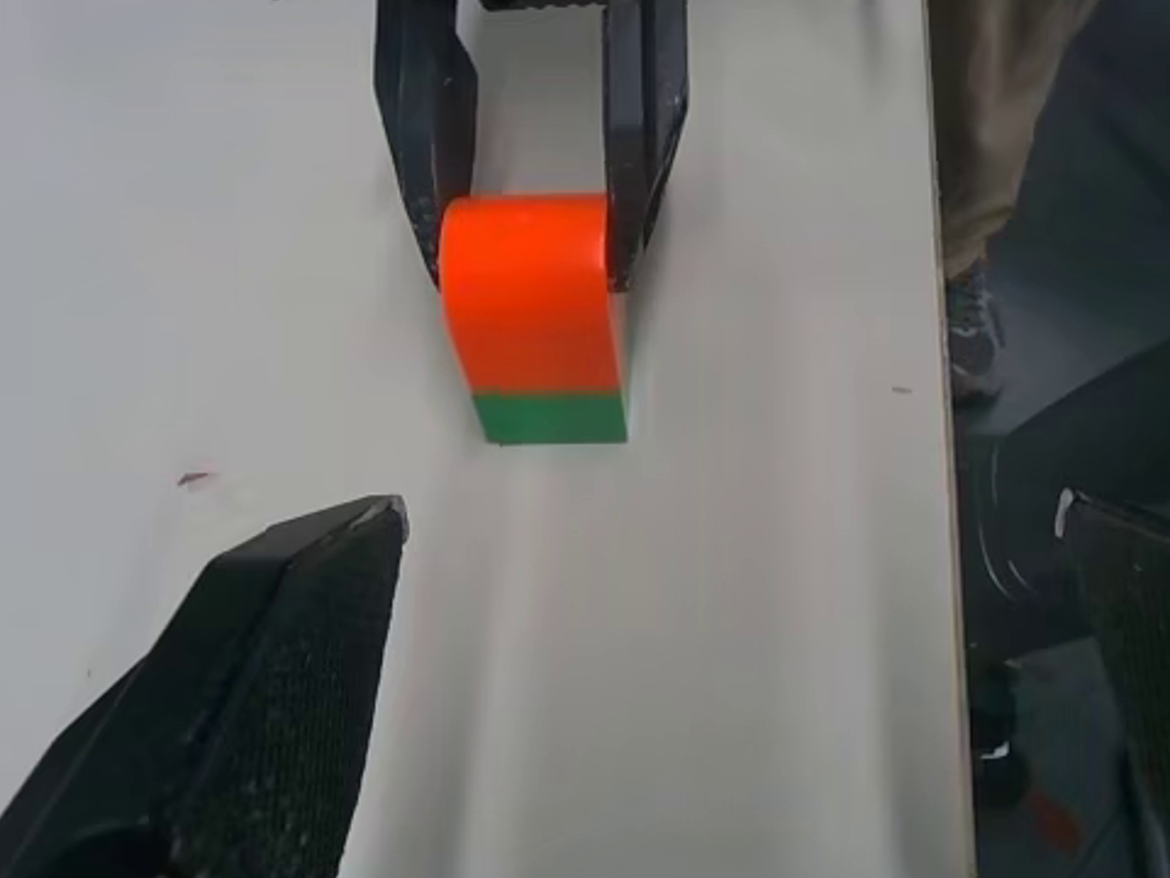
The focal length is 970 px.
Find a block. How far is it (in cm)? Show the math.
Position in the image: (530, 313)
Endpoints: (448, 326), (618, 315)
Size in the image = √((618 − 448)² + (326 − 315)²) = 170 px
Actual size ≈ 3.2 cm
Depth = focal length × actual size / size in the image = 970 × 3.2 / 170 = 18.3 cm
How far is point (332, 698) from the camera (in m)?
0.082
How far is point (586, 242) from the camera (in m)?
0.171
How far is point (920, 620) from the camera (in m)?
0.182
